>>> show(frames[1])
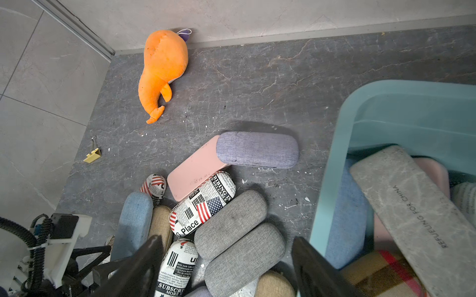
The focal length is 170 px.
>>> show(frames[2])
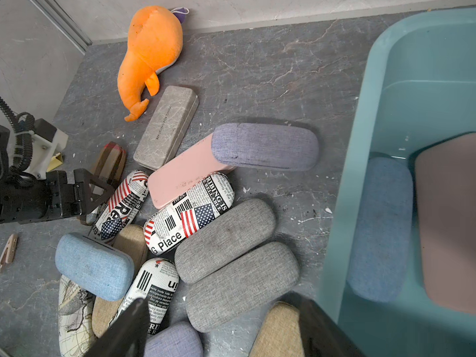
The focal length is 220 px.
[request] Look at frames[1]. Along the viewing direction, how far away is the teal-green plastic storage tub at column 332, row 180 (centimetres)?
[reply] 15.4 centimetres
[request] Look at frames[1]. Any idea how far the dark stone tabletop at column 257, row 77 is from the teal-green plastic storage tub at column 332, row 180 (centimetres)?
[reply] 31.7 centimetres
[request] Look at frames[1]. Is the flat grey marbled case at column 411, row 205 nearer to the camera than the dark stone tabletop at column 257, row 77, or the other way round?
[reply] the flat grey marbled case
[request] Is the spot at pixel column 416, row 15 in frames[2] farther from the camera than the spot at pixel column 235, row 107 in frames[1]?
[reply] no
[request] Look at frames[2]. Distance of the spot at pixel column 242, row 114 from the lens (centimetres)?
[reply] 41.3 centimetres
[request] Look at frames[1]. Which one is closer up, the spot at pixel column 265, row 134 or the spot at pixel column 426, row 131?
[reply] the spot at pixel column 426, row 131
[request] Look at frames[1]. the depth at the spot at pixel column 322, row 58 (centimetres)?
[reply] 36.5 centimetres
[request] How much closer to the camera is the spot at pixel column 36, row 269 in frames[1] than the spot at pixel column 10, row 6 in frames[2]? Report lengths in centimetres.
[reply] 30.5 centimetres
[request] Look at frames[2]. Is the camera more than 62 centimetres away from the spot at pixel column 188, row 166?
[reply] no
